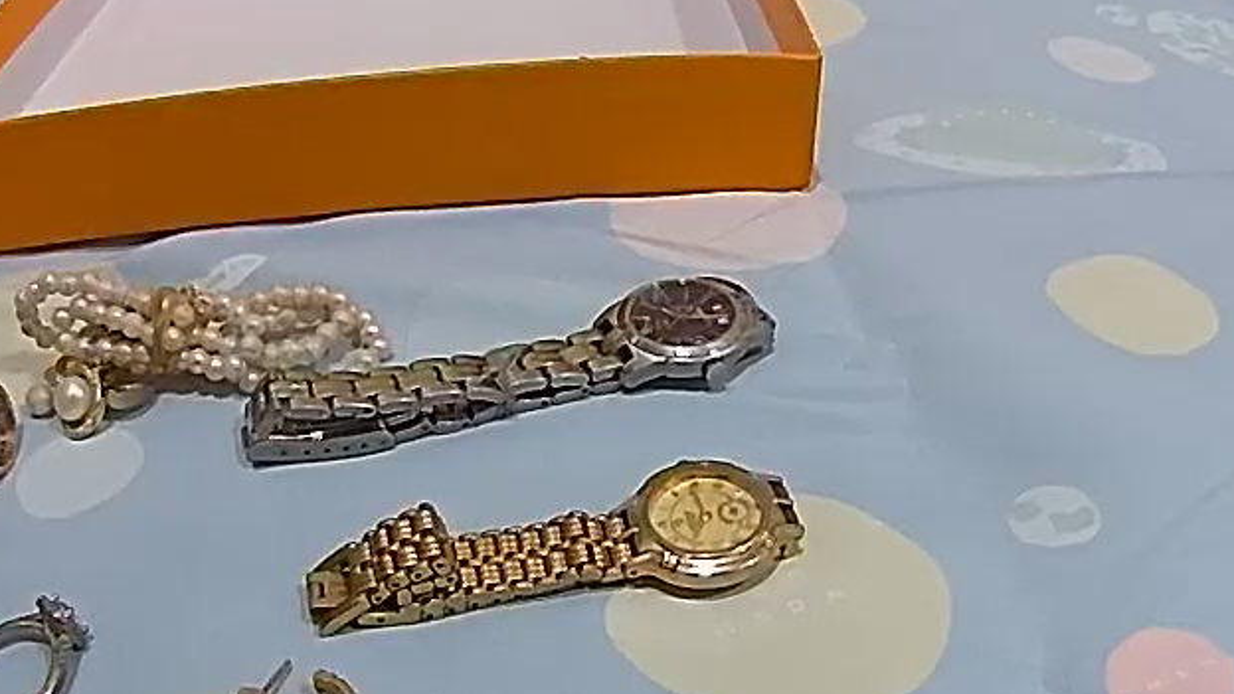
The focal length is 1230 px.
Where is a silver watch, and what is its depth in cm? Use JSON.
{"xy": [513, 364], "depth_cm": 20.8}
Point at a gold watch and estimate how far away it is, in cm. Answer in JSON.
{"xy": [562, 542], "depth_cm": 18.1}
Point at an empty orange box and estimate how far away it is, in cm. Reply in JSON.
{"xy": [354, 143], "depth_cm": 24.5}
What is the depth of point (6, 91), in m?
0.290
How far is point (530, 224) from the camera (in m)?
0.250
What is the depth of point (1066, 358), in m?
0.215
